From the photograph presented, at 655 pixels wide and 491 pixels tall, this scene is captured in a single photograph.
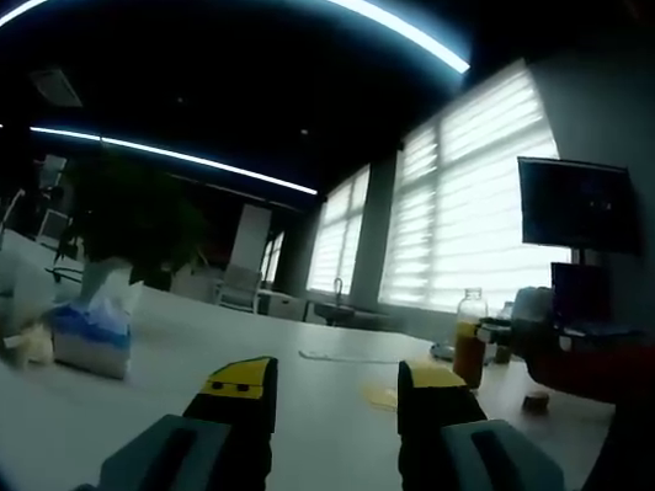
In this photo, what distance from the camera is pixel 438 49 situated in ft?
4.646

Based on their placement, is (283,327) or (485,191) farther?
(485,191)

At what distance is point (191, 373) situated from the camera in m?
0.343

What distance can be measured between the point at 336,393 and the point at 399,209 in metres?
2.377

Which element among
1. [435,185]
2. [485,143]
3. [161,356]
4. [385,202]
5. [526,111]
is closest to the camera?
[161,356]

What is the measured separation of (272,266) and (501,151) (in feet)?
15.396

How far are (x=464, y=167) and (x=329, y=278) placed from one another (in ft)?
8.350

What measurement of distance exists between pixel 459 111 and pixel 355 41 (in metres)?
1.187

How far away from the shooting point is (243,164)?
13.750 feet

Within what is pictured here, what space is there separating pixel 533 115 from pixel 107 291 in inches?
84.83

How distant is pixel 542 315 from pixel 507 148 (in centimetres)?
167.7

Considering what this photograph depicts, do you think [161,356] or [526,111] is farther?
[526,111]

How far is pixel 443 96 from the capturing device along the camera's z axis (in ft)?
7.204

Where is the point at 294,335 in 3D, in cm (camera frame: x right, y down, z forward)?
(-11.1, 30.5, 84.6)

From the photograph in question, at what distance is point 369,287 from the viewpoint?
2.718m

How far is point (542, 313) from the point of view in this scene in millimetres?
284

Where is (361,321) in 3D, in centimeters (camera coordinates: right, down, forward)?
(30.8, 69.3, 228.9)

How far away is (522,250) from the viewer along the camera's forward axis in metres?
1.219

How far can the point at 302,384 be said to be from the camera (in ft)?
1.348

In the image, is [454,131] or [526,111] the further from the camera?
[454,131]

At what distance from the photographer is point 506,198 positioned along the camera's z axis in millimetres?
1399

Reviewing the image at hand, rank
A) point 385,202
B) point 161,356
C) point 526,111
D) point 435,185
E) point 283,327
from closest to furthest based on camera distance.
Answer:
1. point 161,356
2. point 283,327
3. point 526,111
4. point 435,185
5. point 385,202

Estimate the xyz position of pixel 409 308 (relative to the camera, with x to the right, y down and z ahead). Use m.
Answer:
(0.680, 0.520, 2.048)
